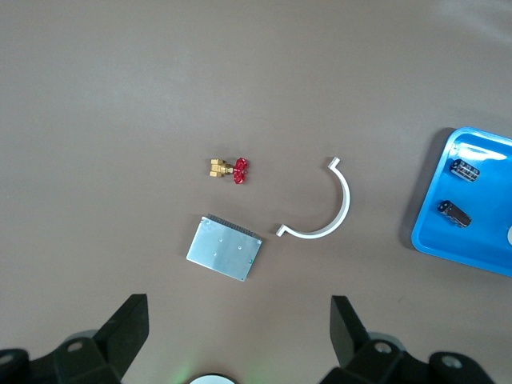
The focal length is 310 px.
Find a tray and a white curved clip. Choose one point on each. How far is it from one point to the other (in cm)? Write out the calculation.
Tray: at (481, 246), depth ≈ 66.2 cm
White curved clip: at (330, 228), depth ≈ 64.1 cm
Gap in the image plane ≈ 33.4 cm
Depth gap = 66.2 − 64.1 = 2.1 cm
Total distance = √(gap in the image plane² + depth gap²) = √(33.4² + 2.1²) = 33.5 cm
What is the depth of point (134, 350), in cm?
13.7
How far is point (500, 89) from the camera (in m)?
0.610
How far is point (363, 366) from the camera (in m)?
0.095
